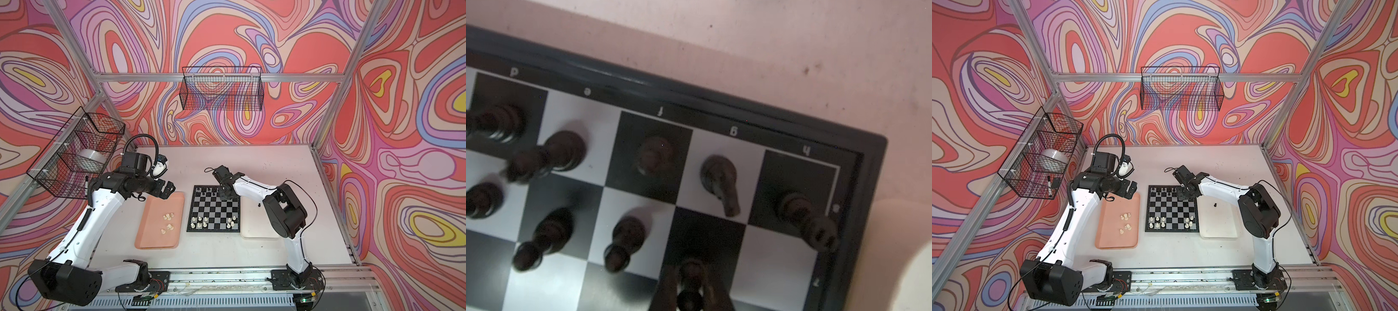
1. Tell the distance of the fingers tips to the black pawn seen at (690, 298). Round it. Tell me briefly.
That's about 1 cm.
